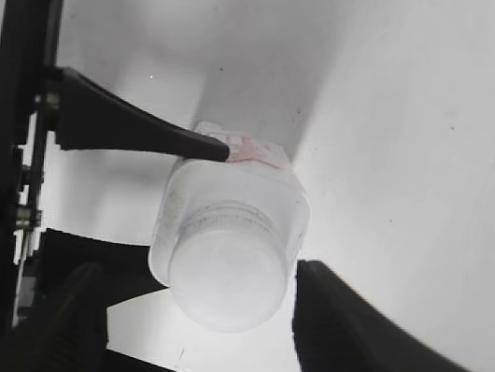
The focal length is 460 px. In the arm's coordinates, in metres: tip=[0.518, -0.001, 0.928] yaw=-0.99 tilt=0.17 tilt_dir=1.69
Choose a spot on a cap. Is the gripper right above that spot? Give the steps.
Cap: at (228, 282)
Going straight down, the gripper lands at: (212, 252)
Error right in the image: about 0.006 m
Error up in the image: about -0.010 m
Image right, in the arm's axes = (cos(yaw), sin(yaw)) = (cos(-0.99), sin(-0.99)) = (0.549, -0.836)
Image up, in the arm's axes = (-sin(yaw), cos(yaw)) = (0.836, 0.549)
Move = error right * image right + error up * image up = 0.006 * (0.549, -0.836) + (-0.010) * (0.836, 0.549) = (-0.005, -0.011) m
Goal = tip + move = (0.518, -0.001) + (-0.005, -0.011) = (0.513, -0.012) m
Distance to move = sqrt((-0.005)^2 + (-0.011)^2) = 0.012 m
Lined up (within 0.02 m)? 0.012 < 0.02, so yes
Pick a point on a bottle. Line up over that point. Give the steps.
Bottle: at (232, 203)
Going straight down, the gripper lands at: (212, 252)
Error right in the image: about 0.005 m
Error up in the image: about 0.009 m
Image right, in the arm's axes = (cos(yaw), sin(yaw)) = (cos(-0.99), sin(-0.99)) = (0.549, -0.836)
Image up, in the arm's axes = (-sin(yaw), cos(yaw)) = (0.836, 0.549)
Move = error right * image right + error up * image up = 0.005 * (0.549, -0.836) + 0.009 * (0.836, 0.549) = (0.010, 0.001) m
Goal = tip + move = (0.518, -0.001) + (0.010, 0.001) = (0.528, 0.000) m
Distance to move = sqrt(0.010^2 + 0.001^2) = 0.010 m
Lined up before the move (within 0.02 m)? 0.010 < 0.02, so yes
